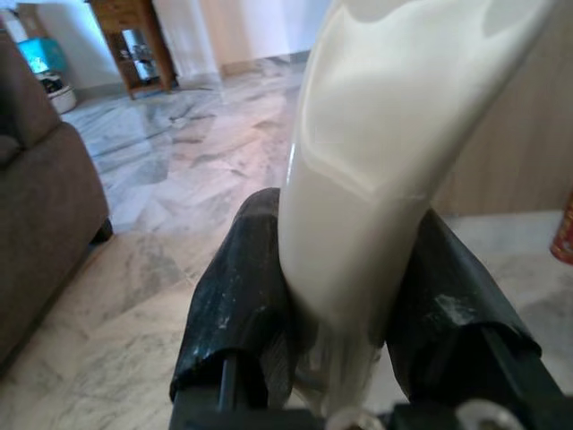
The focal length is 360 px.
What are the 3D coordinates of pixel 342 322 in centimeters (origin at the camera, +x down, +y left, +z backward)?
(1.9, -0.9, -6.3)

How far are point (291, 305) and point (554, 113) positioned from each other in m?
1.13

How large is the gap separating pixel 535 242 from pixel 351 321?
3.911ft

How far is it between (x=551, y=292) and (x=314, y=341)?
108.5 centimetres

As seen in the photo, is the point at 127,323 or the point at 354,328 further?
the point at 127,323

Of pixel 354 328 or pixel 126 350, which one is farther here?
pixel 126 350

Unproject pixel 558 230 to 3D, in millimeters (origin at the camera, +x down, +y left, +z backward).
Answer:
(55, -721, -974)

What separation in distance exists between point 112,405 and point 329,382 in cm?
103.2

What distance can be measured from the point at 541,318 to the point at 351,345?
1026 mm

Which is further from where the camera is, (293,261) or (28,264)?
(28,264)

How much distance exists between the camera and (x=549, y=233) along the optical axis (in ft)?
3.44

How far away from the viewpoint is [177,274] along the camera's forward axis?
1.20 m

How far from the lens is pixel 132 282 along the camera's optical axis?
1201mm

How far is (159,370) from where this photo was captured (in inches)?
37.06

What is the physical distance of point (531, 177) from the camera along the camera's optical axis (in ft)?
3.44

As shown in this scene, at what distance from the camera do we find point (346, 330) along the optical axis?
6.4cm

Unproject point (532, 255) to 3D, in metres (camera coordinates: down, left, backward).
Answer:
(0.125, -0.670, -0.999)

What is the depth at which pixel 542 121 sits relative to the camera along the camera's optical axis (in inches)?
37.14

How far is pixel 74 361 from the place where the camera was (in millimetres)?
999

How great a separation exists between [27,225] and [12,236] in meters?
0.06

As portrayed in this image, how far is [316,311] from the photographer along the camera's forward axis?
6.3 centimetres
